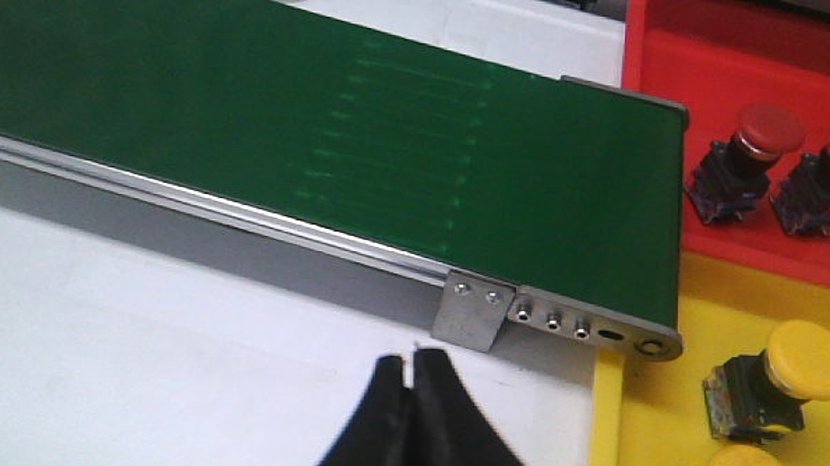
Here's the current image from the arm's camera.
Q1. The yellow tray located at 650,442 sits toward which compass direction, east or west, if this photo was taken with the camera level and looking south?
A1. west

Q2. Annotating this image, I draw a line starting at the yellow button located at 808,363 and ending at the gripper. Does it head right or left?
A2. left

